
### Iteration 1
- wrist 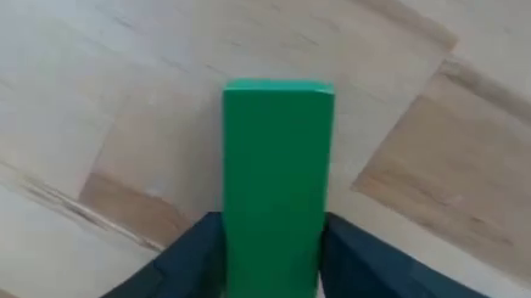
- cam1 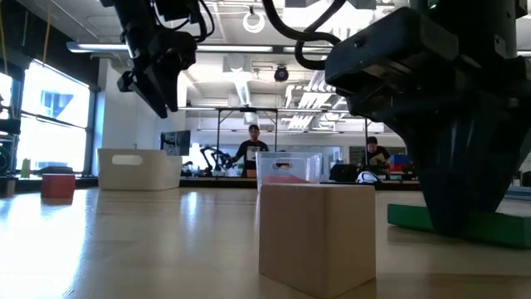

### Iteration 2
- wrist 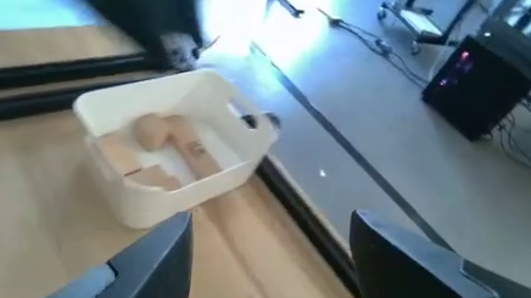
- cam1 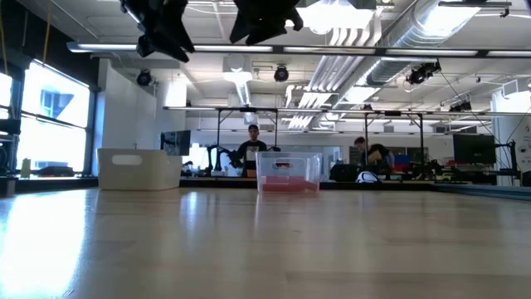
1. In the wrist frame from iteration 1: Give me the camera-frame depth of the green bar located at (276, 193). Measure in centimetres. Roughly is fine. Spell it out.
Nine centimetres.
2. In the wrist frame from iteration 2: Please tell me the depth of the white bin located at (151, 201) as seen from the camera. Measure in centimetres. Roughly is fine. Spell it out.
Thirty-eight centimetres.
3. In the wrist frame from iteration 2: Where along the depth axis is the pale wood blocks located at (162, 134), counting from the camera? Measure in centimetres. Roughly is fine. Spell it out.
Fifty centimetres.
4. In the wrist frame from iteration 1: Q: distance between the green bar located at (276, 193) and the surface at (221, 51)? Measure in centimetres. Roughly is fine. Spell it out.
Three centimetres.
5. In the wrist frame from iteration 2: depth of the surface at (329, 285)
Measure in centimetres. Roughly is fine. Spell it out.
Forty-five centimetres.
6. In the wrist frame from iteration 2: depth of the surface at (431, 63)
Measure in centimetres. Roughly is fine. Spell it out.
Three hundred sixty-three centimetres.
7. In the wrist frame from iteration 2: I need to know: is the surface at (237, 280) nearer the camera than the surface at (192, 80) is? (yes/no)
Yes.
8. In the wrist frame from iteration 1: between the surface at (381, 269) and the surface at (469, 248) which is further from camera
The surface at (469, 248).
